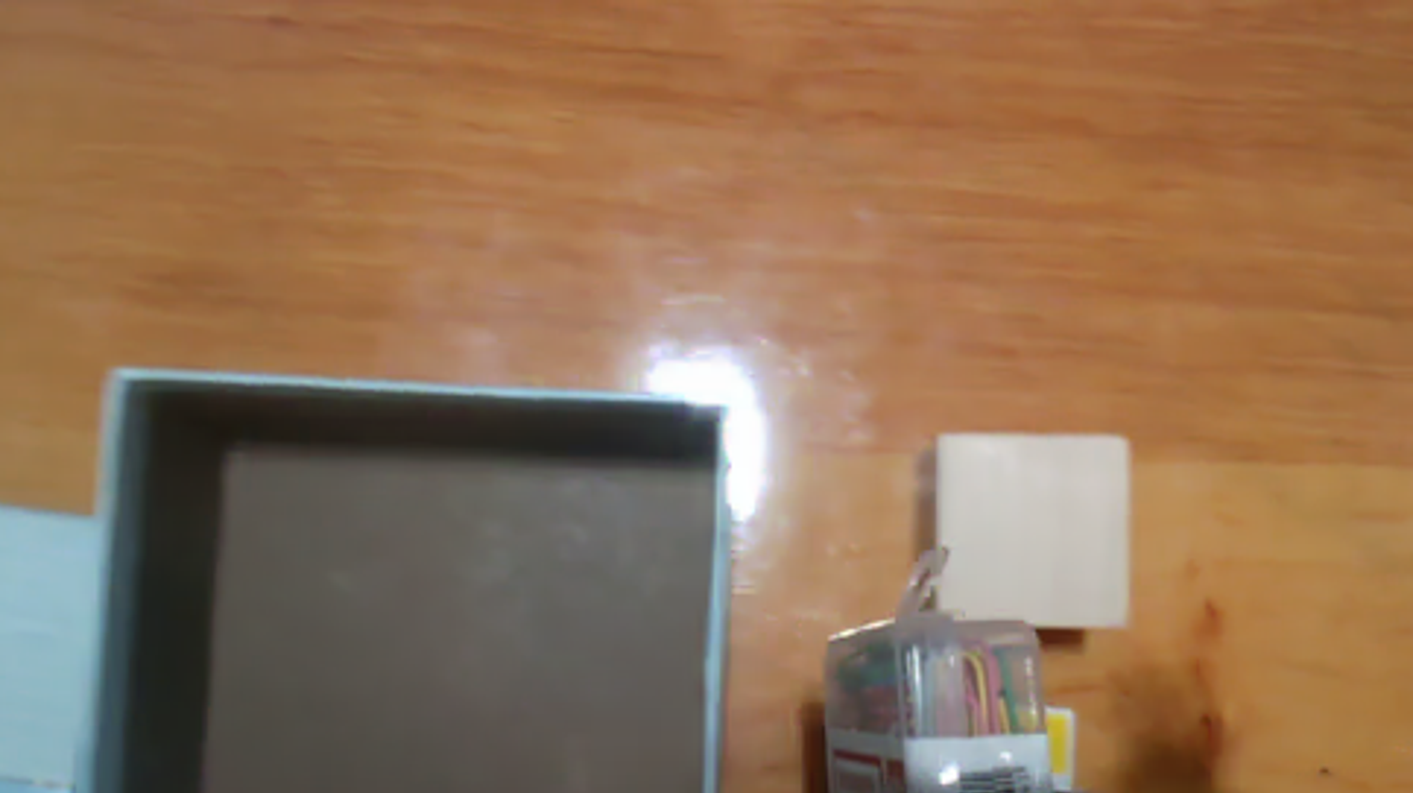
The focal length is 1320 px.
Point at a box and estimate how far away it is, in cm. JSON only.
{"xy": [402, 762], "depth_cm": 37.5}
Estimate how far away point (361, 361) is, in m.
0.39
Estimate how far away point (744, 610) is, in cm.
38.4
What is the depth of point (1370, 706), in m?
0.39
